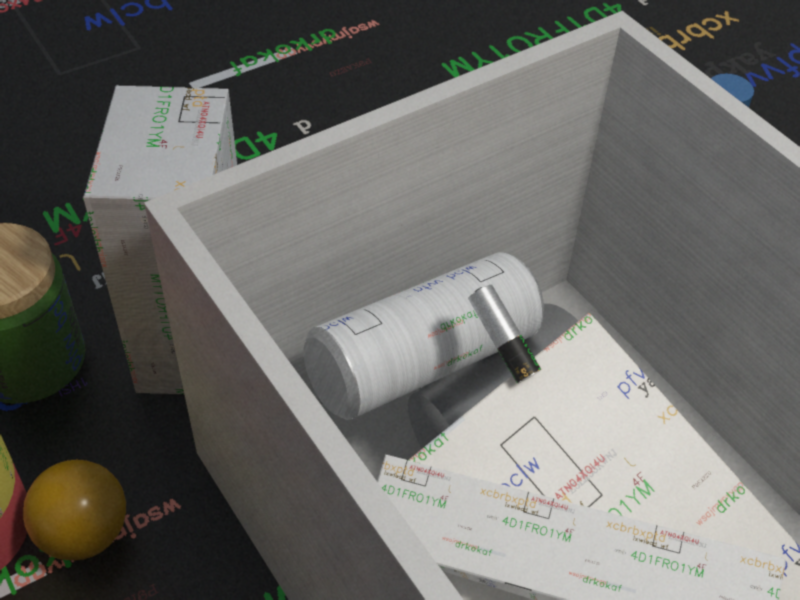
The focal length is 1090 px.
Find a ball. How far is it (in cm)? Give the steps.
Location: (74, 510)
Edges: (23, 510), (125, 510)
Apparent size = 125 - 23 = 102 px
Physical size ~ 5.5 cm
Distance from the camera = focal length * physical size / apparent size = 1090 * 5.5 / 102 = 58.8 cm
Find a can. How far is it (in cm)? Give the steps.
Location: (415, 335)
Edges: (405, 290), (443, 375)
Apparent size = sqrt((443 - 405)**2 + (375 - 290)**2) = 93 px
Physical size ~ 5.1 cm
Distance from the camera = focal length * physical size / apparent size = 1090 * 5.1 / 93 = 59.8 cm
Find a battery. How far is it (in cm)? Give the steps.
Location: (504, 333)
Edges: (478, 288), (529, 376)
Apparent size = sqrt((529 - 478)**2 + (376 - 288)**2) = 102 px
Physical size ~ 5.1 cm
Distance from the camera = focal length * physical size / apparent size = 1090 * 5.1 / 102 = 54.5 cm
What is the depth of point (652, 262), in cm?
69.0
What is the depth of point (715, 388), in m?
0.688
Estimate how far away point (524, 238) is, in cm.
71.7
